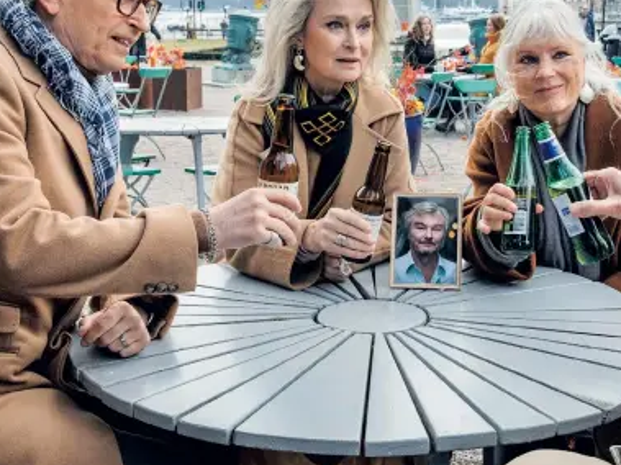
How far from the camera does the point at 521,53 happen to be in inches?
115

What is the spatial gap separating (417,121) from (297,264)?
413cm

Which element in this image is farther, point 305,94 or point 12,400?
point 305,94

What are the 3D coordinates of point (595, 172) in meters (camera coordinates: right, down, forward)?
(0.85, -0.18, 2.50)

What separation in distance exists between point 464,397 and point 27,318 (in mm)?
1025

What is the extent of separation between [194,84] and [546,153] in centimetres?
1350

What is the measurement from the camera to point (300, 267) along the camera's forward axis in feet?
8.90

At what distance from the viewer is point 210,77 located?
23247 millimetres

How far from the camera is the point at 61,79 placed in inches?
84.0

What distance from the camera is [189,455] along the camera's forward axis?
2.14 meters

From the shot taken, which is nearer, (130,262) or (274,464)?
(130,262)

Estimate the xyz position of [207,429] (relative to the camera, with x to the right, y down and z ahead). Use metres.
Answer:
(-0.19, 0.38, 1.72)

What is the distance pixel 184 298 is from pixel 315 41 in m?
1.06

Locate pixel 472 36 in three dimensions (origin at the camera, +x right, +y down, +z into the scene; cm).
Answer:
(388, -470, 2032)

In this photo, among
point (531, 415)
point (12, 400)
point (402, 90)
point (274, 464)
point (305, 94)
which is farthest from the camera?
point (402, 90)

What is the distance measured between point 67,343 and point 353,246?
81 cm

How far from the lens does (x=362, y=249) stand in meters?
2.53

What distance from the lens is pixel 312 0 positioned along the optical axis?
3.11 meters

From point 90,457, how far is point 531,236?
1.43 metres

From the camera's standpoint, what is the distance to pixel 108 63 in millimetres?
2287

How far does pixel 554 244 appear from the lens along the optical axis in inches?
115

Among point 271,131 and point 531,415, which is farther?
point 271,131

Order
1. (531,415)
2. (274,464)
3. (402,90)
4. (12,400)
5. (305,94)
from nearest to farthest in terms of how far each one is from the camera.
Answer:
(531,415) → (12,400) → (274,464) → (305,94) → (402,90)
